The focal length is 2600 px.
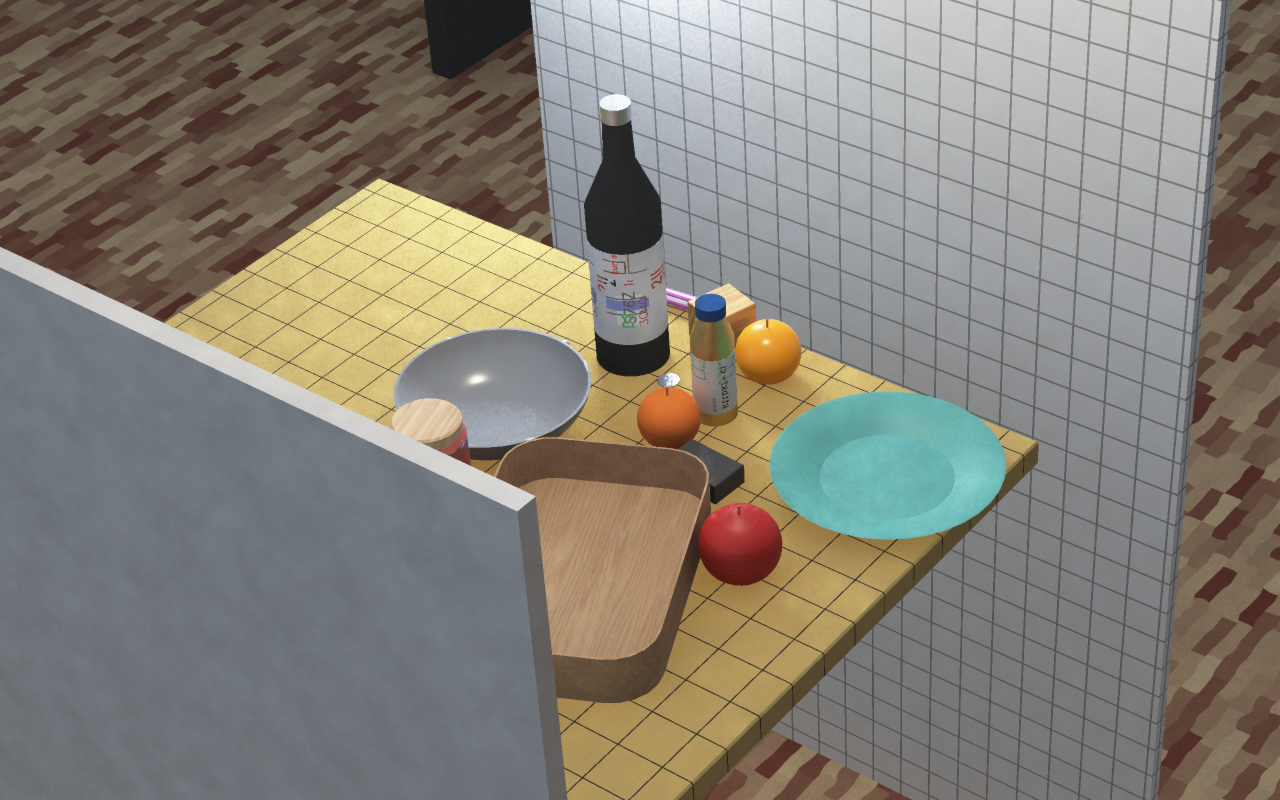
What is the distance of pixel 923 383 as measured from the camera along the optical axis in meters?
3.024

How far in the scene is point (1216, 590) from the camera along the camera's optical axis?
374.5cm

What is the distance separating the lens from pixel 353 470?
191.5cm

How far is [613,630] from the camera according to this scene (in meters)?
2.340

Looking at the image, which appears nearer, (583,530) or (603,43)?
(583,530)

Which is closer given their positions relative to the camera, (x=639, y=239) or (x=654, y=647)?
(x=654, y=647)

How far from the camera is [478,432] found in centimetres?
258.1

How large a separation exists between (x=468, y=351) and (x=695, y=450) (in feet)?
0.923

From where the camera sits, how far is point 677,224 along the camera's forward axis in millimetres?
3151

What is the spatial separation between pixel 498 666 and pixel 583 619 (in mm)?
427

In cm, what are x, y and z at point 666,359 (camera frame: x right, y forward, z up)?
(2.7, 266.0, 4.2)

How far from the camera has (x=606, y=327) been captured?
2.619m

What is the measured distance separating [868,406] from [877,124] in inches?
16.96

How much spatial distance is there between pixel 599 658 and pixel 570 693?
0.053 m

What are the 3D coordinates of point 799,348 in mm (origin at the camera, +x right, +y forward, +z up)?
(160, 2602, 52)

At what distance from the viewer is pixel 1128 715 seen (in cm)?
309.8

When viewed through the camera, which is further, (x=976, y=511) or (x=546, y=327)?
(x=546, y=327)

